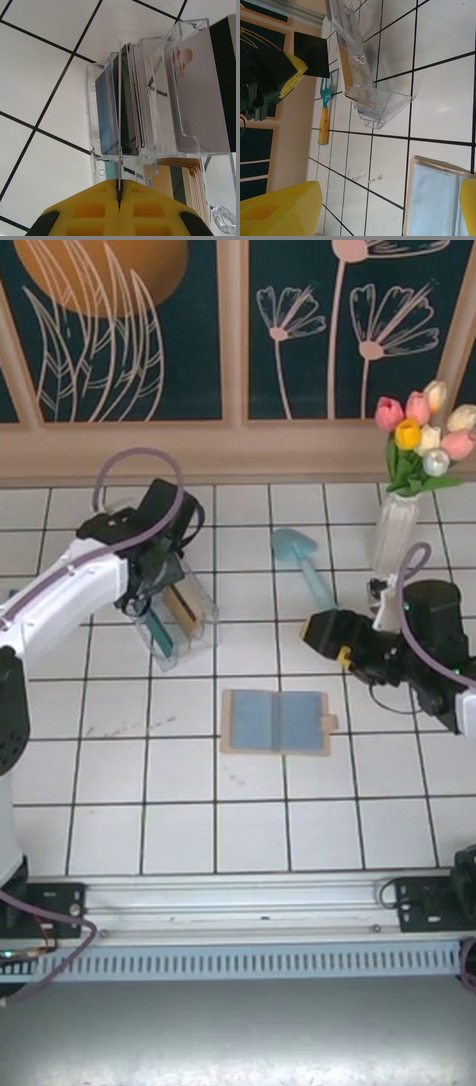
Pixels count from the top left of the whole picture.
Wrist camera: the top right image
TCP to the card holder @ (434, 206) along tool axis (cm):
9
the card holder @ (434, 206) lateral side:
right
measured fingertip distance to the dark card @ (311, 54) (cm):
29
